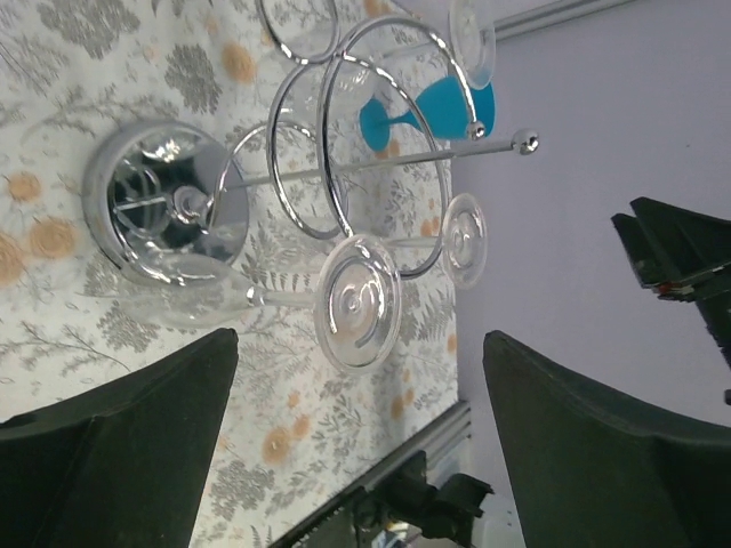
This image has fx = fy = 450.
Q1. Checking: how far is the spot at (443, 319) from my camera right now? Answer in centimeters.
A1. 84.9 centimeters

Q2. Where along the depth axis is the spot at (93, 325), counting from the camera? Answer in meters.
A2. 0.344 meters

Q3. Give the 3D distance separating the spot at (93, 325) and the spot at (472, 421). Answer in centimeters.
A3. 80.4 centimeters

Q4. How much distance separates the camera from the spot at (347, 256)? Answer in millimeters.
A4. 217 millimeters

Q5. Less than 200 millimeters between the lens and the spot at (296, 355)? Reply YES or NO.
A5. NO

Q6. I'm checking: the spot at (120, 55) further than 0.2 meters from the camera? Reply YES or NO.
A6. YES

